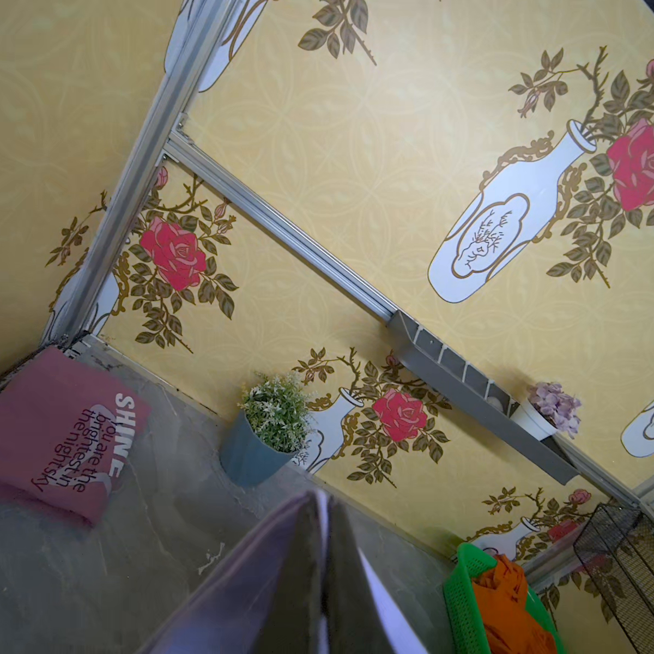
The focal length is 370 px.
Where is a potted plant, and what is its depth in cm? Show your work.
Position in the image: (270, 428)
Edge pixels: (237, 417), (303, 443)
Apparent size = √((303 − 237)² + (443 − 417)²) = 71 px
Physical size ≈ 13.1 cm
Depth = focal length × physical size ÷ apparent size = 370 × 13.1 ÷ 71 = 68.3 cm
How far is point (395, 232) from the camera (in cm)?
64.6
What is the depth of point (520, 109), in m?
0.57
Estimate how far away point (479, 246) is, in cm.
64.6
